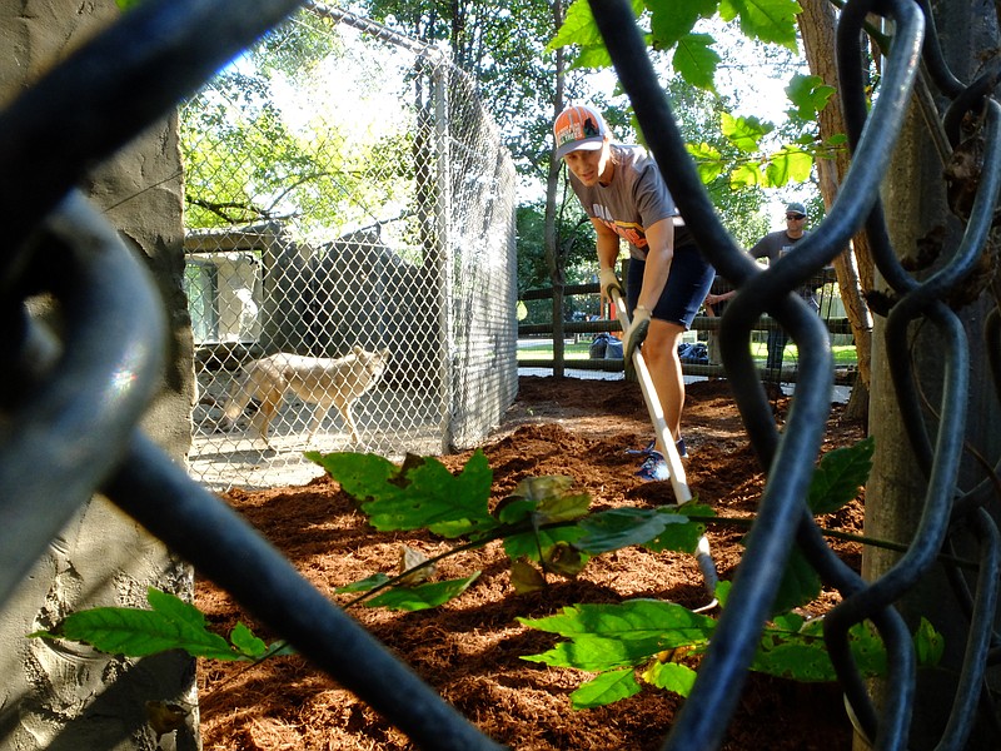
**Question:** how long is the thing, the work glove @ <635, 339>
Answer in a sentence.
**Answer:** The longest measurement of the work glove @ <635, 339> is around 1 foot.

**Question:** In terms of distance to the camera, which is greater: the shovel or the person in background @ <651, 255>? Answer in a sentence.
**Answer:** As for the shovel and the person in background @ <651, 255>, the farther away is the person in background.

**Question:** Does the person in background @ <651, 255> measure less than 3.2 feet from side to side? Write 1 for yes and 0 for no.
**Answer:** 1

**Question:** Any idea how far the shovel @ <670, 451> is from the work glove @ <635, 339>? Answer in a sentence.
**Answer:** The real-world distance between the shovel @ <670, 451> and the work glove @ <635, 339> is approximately 2 feet.

